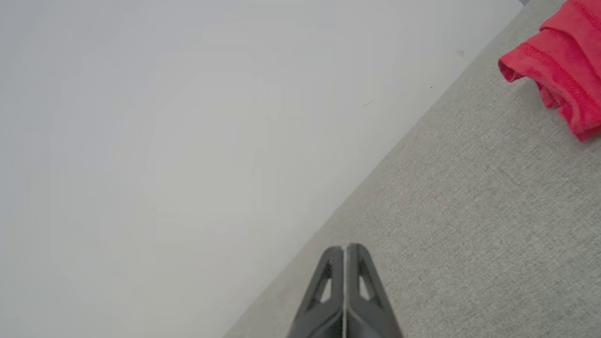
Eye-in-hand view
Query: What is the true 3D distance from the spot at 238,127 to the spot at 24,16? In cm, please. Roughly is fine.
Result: Somewhere around 30 centimeters.
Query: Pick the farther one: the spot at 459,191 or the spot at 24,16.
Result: The spot at 24,16 is deeper.
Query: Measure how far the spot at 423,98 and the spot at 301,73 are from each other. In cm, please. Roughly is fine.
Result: The distance is about 20 centimeters.
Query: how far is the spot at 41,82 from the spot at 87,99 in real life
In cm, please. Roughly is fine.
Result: It's about 6 centimeters.
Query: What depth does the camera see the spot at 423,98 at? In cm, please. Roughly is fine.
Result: I'd say 56 centimeters.
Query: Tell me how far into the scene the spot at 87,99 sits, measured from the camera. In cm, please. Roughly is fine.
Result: Roughly 54 centimeters.
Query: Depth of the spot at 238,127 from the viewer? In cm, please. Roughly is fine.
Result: Depth: 59 centimeters.
